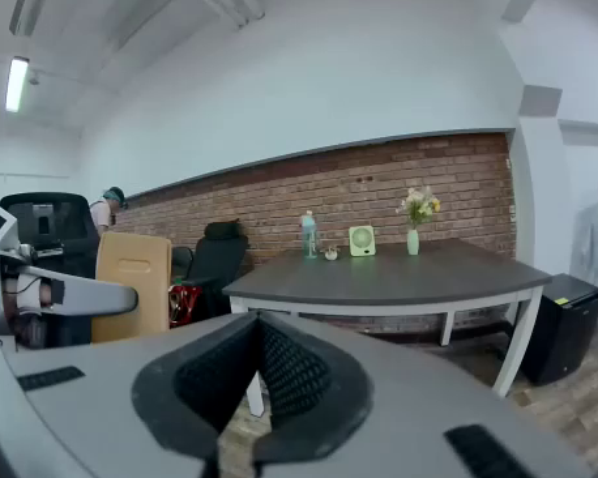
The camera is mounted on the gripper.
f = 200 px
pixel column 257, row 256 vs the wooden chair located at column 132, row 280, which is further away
Pixel column 257, row 256.
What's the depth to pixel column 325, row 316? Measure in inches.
60.3 in.
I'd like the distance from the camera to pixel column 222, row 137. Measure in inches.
54.1 in.
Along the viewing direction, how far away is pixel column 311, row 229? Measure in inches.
44.9 in.
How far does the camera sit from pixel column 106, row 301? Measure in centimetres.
12.7 cm.
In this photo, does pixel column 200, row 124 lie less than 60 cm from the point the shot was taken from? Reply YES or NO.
NO.
